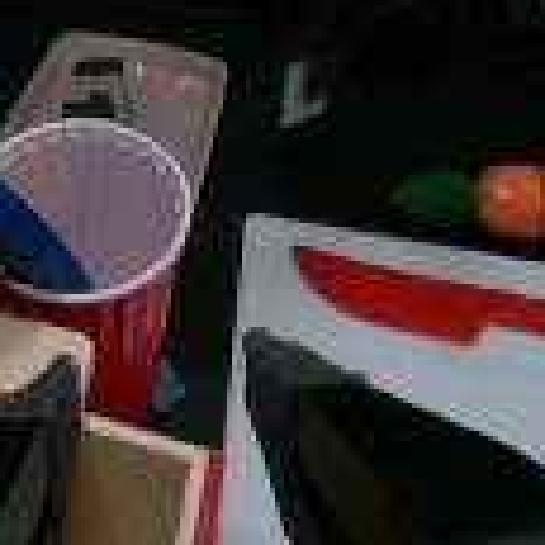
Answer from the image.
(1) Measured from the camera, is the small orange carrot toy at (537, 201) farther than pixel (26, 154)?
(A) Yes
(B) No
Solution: A
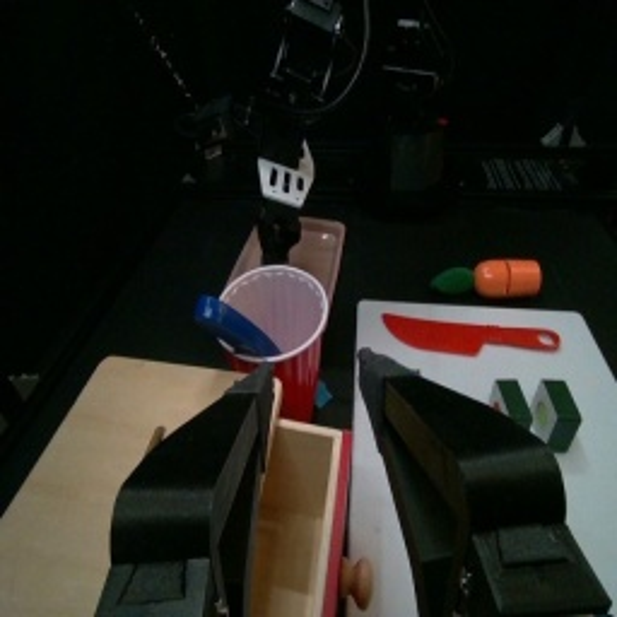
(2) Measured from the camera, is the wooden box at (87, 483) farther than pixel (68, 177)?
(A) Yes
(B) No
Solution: B
